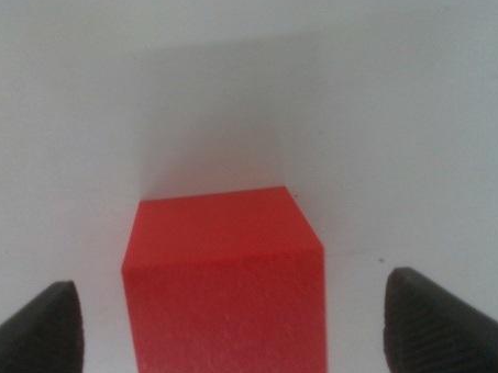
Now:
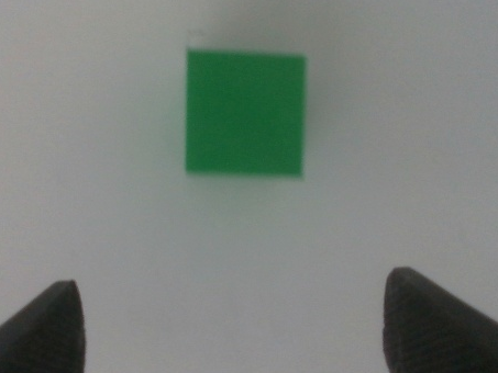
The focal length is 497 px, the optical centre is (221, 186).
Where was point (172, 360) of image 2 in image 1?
out of view
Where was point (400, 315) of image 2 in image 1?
on the gripper
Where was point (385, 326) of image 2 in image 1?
on the gripper
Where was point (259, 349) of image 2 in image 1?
out of view
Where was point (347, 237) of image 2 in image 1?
out of view
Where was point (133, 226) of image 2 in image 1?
out of view
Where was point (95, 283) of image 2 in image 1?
out of view
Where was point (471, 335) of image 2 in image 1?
on the gripper
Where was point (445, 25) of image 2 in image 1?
out of view
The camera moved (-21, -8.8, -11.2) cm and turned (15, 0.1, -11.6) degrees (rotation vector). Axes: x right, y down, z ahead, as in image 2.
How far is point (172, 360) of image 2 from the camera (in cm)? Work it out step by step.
In image 1: out of view, so can't triangulate
Estimated depth ~ 25.4 cm
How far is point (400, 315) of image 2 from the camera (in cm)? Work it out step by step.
In image 1: it moves with the camera, so can't triangulate
Estimated depth ~ 10.9 cm
